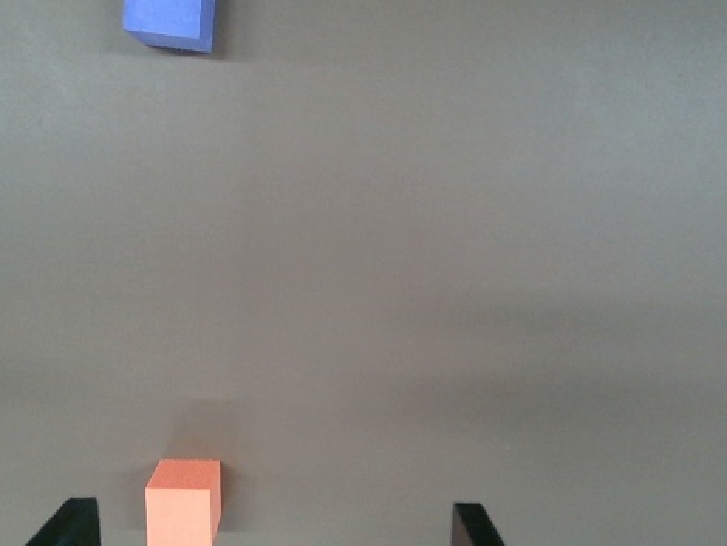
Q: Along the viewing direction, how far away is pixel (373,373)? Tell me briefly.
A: The camera is 0.587 metres from pixel (373,373).
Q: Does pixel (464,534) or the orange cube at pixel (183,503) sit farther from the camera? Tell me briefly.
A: That's the orange cube at pixel (183,503).
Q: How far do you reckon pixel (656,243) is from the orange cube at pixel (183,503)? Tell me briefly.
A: About 0.509 metres.
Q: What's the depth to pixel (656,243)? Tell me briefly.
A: Its depth is about 0.589 metres.
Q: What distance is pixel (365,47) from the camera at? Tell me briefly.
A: Pixel (365,47) sits about 0.535 metres away.
